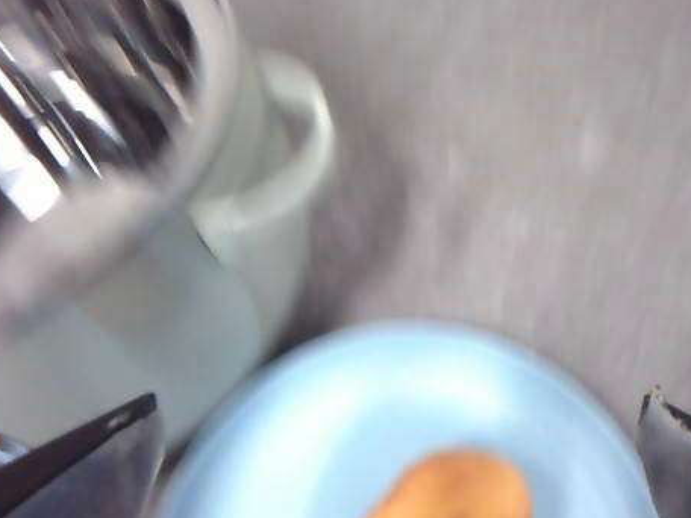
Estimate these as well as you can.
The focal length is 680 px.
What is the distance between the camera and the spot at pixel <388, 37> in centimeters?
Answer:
46.8 cm
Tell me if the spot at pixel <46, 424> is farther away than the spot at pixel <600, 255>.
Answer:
no
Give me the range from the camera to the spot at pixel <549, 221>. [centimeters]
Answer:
36.4 cm
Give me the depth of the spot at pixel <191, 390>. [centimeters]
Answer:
27.5 cm
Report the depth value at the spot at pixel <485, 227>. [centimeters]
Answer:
36.9 cm
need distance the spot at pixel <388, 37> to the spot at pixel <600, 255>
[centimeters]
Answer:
21.8 cm
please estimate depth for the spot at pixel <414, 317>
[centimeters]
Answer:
34.6 cm
